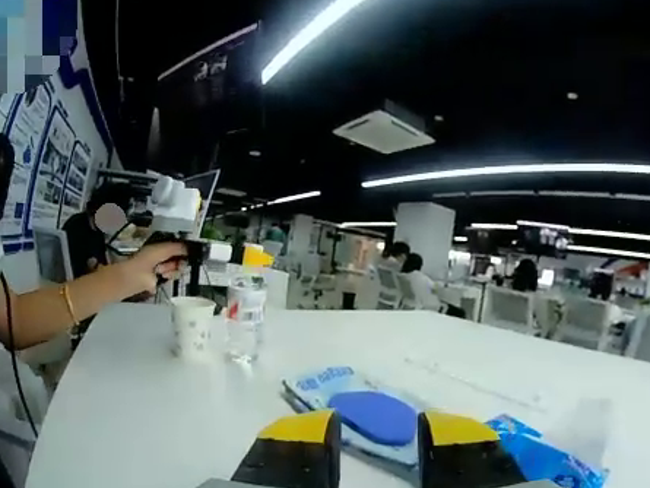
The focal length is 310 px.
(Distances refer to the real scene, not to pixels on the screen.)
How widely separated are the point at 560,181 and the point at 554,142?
1.194m

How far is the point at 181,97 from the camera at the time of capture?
997mm

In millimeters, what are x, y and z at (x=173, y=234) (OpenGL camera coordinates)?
(-212, 17, -394)

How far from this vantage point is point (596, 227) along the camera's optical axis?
3.848 meters

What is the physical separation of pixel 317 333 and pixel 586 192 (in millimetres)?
5482

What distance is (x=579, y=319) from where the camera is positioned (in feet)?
7.217

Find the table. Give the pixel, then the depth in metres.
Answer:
(140, 424), 0.221 metres

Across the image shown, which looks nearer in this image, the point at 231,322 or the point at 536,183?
the point at 231,322

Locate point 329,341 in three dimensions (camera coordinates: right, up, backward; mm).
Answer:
(7, -202, -628)

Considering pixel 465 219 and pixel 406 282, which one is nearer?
pixel 406 282

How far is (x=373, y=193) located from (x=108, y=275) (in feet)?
19.040

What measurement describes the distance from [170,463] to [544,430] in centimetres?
40.3

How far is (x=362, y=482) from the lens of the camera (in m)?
0.193

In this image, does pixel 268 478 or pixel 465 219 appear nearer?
pixel 268 478

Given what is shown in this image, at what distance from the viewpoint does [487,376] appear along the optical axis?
46.3 centimetres

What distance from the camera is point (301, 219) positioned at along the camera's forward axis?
5.814m

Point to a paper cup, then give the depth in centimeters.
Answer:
(192, 326), 40.6 centimeters

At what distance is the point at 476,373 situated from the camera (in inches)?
18.77

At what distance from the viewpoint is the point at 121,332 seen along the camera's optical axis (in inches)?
17.87
